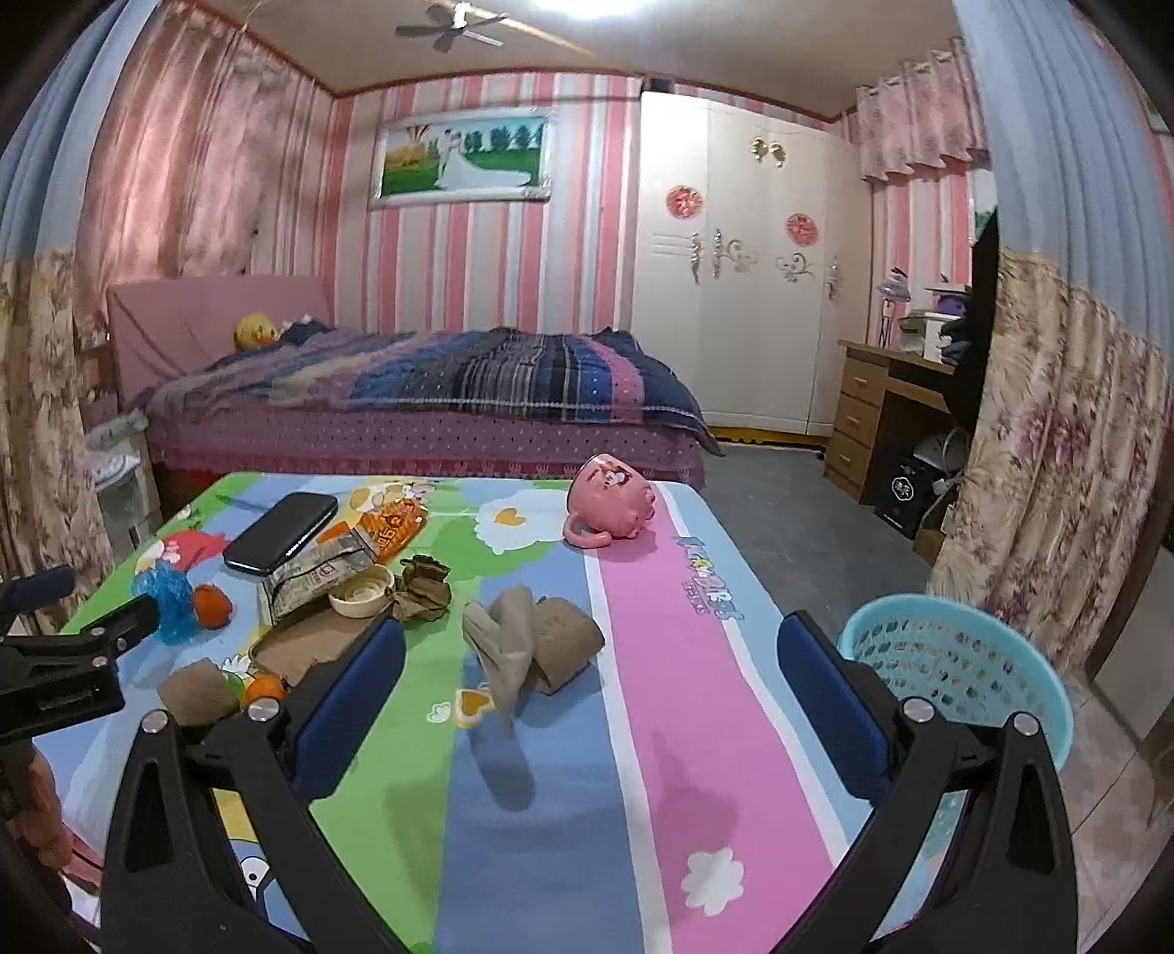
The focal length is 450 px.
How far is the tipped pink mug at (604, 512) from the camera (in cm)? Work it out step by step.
Actual size ≈ 9.9 cm
Edges: (582, 549), (632, 467)
Apparent size = √((632 - 582)² + (549 - 467)²) = 96 px
Depth = focal length · actual size / apparent size = 450 · 9.9 / 96 = 46.4 cm
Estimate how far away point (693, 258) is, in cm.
230.3
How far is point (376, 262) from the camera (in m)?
2.756
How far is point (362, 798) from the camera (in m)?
0.182
